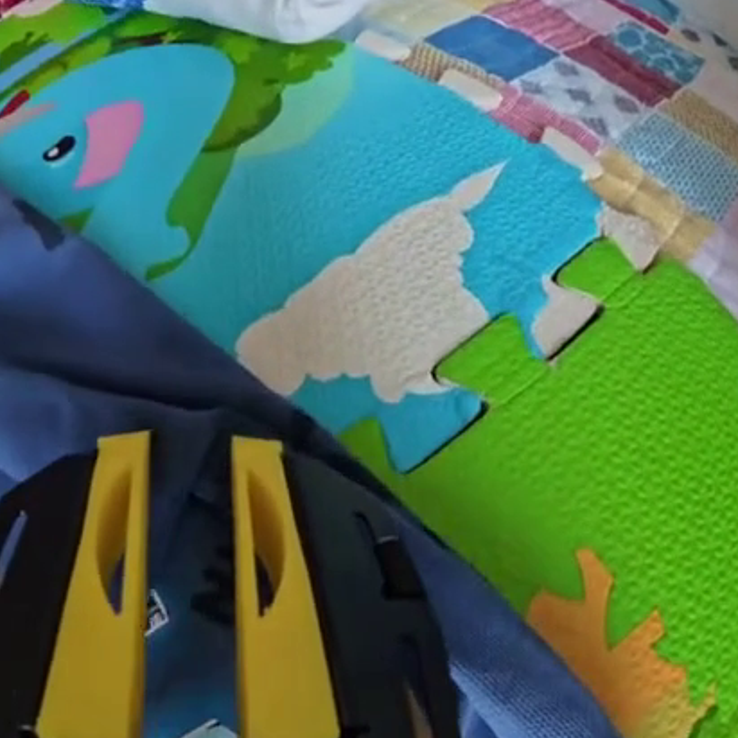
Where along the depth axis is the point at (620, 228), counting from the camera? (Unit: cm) About 27.3cm.
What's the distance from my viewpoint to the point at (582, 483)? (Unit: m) Around 0.206m.
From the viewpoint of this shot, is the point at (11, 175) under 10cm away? nope
